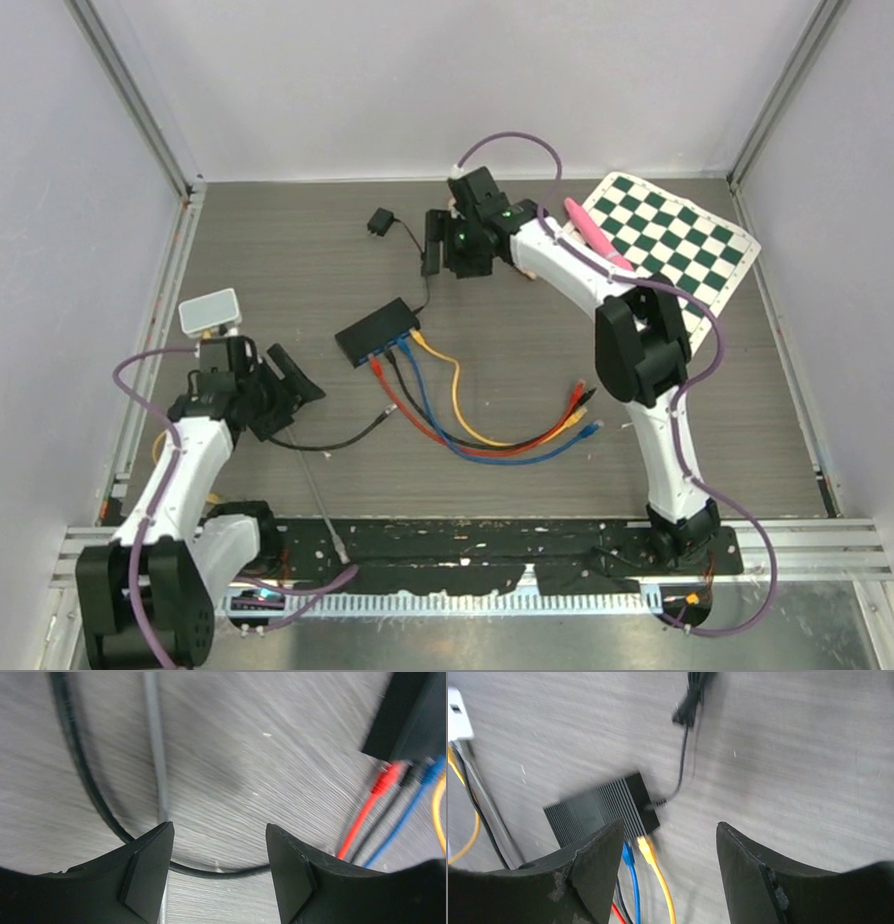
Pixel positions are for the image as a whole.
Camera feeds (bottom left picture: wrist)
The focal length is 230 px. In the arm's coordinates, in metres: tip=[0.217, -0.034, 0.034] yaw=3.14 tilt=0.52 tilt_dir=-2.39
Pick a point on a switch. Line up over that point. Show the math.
Switch: pixel (411, 714)
Where the gripper would land: (207, 809)
Offset right in the image ≈ 0.138 m
Offset up in the image ≈ 0.063 m
Image right, in the arm's axes = (cos(yaw), sin(yaw)) = (cos(3.14), sin(3.14)) = (-1.000, 0.002)
Image up, in the arm's axes = (-sin(yaw), cos(yaw)) = (-0.002, -1.000)
Move = offset right * image right + offset up * image up = 0.138 * (-1.000, 0.002) + 0.063 * (-0.002, -1.000) = (-0.138, -0.063) m
Goal = tip + move = (0.217, -0.034) + (-0.138, -0.063) = (0.079, -0.097) m
Length of the move = sqrt((-0.138)^2 + (-0.063)^2) = 0.152 m
Lined up before moving (within 0.02 m)? 0.152 >= 0.02, so no
